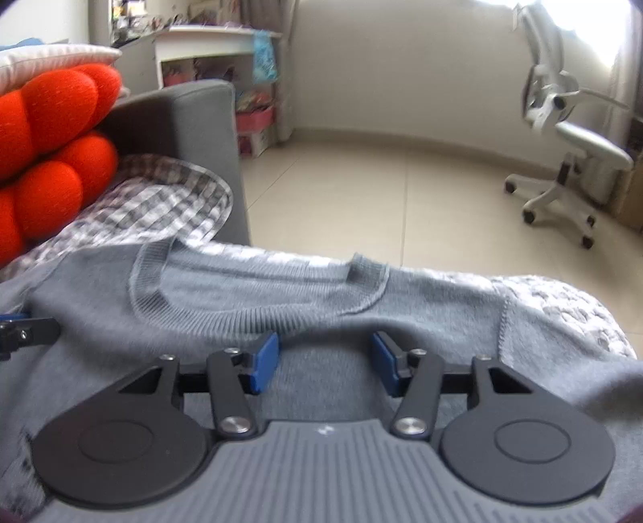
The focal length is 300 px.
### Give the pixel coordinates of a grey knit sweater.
(241, 298)

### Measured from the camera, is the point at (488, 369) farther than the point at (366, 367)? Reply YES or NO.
NO

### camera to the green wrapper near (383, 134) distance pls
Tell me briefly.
I don't see the green wrapper anywhere in the frame.

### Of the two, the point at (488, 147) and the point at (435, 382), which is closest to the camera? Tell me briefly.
the point at (435, 382)

